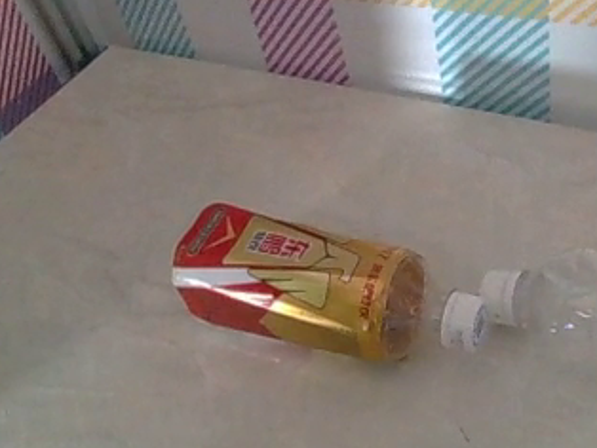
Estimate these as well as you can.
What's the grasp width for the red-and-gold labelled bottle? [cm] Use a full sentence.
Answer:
The real width of the red-and-gold labelled bottle is roughly 6 cm.
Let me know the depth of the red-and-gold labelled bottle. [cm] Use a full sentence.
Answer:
The distance from the camera to the red-and-gold labelled bottle comes out to 41 cm.
